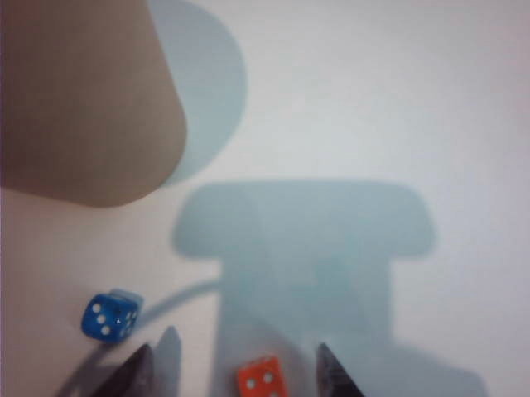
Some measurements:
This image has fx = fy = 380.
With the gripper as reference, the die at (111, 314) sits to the left.
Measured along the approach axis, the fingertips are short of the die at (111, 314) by 14mm.
